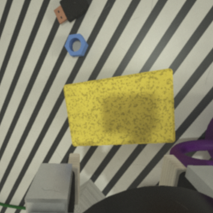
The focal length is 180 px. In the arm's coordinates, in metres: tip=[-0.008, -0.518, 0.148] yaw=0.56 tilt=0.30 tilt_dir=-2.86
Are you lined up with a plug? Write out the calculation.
Plug: at (71, 6)
Going straight down, the gripper lands at: (127, 136)
Error right in the picture ≈ -0.062 m
Error up in the picture ≈ 0.126 m
Picture right, in the arm's axes = (cos(yaw), sin(yaw)) = (cos(0.56), sin(0.56)) = (0.847, 0.531)
Picture up, in the arm's axes = (-sin(yaw), cos(yaw)) = (-0.531, 0.847)
Move = error right × picture right + error up × picture up = -0.062 × (0.847, 0.531) + 0.126 × (-0.531, 0.847) = (-0.119, 0.074) m
Goal = tip + move = (-0.008, -0.518) + (-0.119, 0.074) = (-0.127, -0.444) m
Length of the move = √((-0.119)² + 0.074²) = 0.140 m
Lined up (within 0.02 m)? 0.140 ≥ 0.02, so no
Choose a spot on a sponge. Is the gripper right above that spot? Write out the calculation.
Sponge: at (122, 110)
Going straight down, the gripper lands at: (127, 136)
Error right in the picture ≈ -0.005 m
Error up in the picture ≈ 0.032 m
Picture right, in the arm's axes = (cos(yaw), sin(yaw)) = (cos(0.56), sin(0.56)) = (0.847, 0.531)
Picture up, in the arm's axes = (-sin(yaw), cos(yaw)) = (-0.531, 0.847)
Move = error right × picture right + error up × picture up = -0.005 × (0.847, 0.531) + 0.032 × (-0.531, 0.847) = (-0.021, 0.024) m
Goal = tip + move = (-0.008, -0.518) + (-0.021, 0.024) = (-0.029, -0.494) m
Length of the move = √((-0.021)² + 0.024²) = 0.032 m
Lined up (within 0.02 m)? 0.032 ≥ 0.02, so no
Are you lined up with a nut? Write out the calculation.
Nut: at (71, 42)
Going straight down, the gripper lands at: (127, 136)
Error right in the picture ≈ -0.062 m
Error up in the picture ≈ 0.095 m
Picture right, in the arm's axes = (cos(yaw), sin(yaw)) = (cos(0.56), sin(0.56)) = (0.847, 0.531)
Picture up, in the arm's axes = (-sin(yaw), cos(yaw)) = (-0.531, 0.847)
Move = error right × picture right + error up × picture up = -0.062 × (0.847, 0.531) + 0.095 × (-0.531, 0.847) = (-0.103, 0.048) m
Goal = tip + move = (-0.008, -0.518) + (-0.103, 0.048) = (-0.111, -0.470) m
Length of the move = √((-0.103)² + 0.048²) = 0.114 m
Lined up (within 0.02 m)? 0.114 ≥ 0.02, so no
